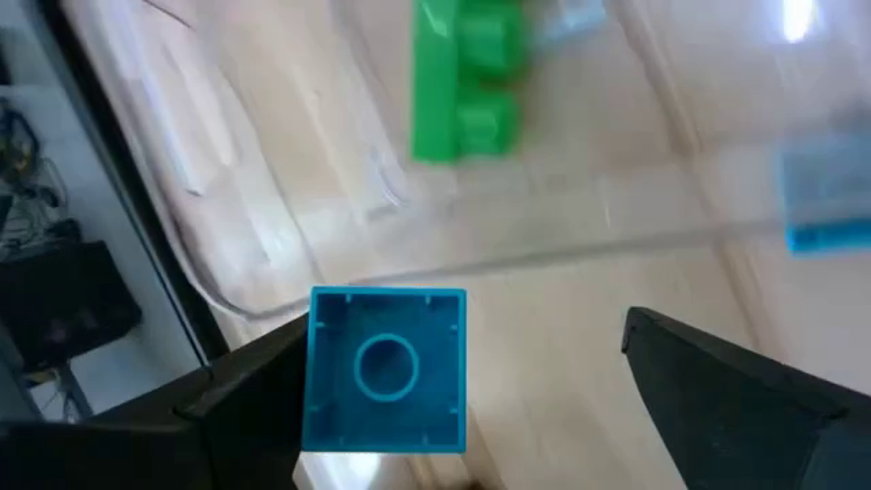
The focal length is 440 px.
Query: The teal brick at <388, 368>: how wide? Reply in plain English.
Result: The width across the teal brick at <388, 368> works out to 0.030 m.
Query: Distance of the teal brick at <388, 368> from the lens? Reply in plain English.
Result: The teal brick at <388, 368> appears at a camera distance of 0.084 m.
